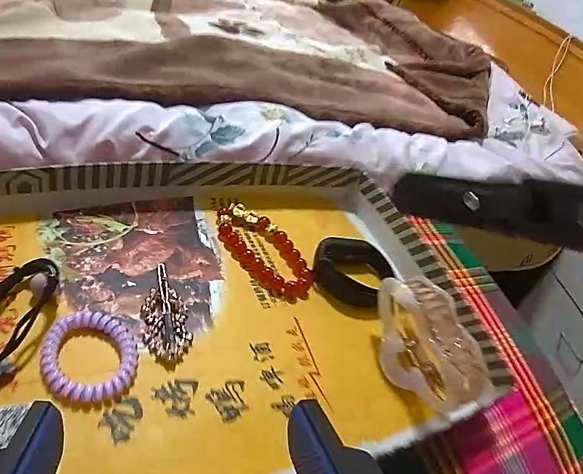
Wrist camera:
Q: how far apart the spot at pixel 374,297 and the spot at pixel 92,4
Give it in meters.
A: 0.906 m.
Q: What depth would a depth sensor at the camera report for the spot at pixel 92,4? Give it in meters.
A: 0.835 m.
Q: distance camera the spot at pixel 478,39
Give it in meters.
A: 1.642 m.
